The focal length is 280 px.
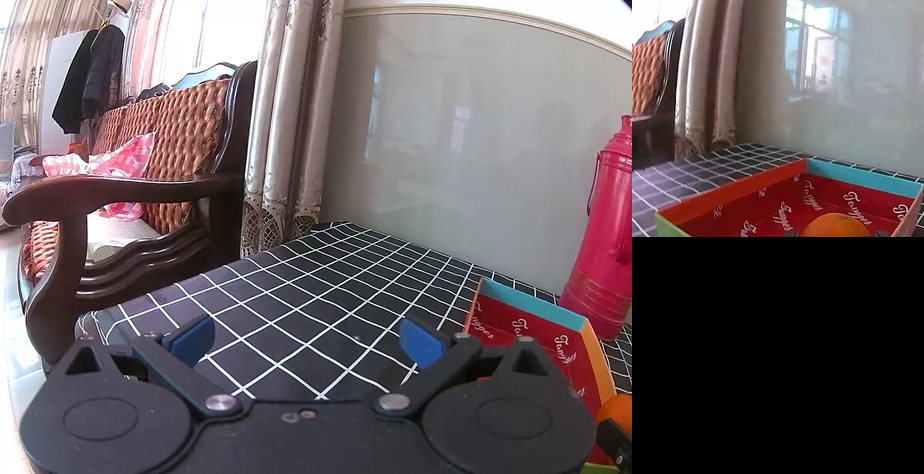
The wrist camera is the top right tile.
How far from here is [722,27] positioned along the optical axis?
74.8cm

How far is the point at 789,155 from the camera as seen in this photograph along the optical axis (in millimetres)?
633

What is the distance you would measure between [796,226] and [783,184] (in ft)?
0.20

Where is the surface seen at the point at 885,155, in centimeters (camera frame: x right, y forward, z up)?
(22.3, 56.4, -7.4)

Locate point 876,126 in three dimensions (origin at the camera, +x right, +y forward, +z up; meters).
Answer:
(0.206, 0.579, -0.014)

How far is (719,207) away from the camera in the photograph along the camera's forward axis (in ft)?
0.87

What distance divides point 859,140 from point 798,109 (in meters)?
0.18

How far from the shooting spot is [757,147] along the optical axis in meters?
0.70

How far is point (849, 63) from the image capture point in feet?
2.03

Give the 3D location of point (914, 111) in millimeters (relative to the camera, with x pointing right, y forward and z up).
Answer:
(267, 526, 21)

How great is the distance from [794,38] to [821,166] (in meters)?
0.44

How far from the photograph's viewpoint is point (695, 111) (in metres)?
0.73

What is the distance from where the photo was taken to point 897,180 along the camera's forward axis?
30.6 centimetres

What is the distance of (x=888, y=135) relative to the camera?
1.841 feet

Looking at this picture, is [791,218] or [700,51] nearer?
[791,218]

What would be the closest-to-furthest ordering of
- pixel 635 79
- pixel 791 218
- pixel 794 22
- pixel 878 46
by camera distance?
pixel 791 218
pixel 878 46
pixel 794 22
pixel 635 79

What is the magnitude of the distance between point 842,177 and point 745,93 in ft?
1.75

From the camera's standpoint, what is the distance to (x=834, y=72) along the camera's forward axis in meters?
0.65

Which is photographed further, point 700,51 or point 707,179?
point 700,51

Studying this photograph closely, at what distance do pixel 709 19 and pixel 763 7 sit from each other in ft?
0.52

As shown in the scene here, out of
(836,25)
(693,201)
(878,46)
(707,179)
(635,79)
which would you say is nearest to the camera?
(693,201)

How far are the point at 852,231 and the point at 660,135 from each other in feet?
2.65

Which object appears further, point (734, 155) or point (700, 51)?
point (700, 51)
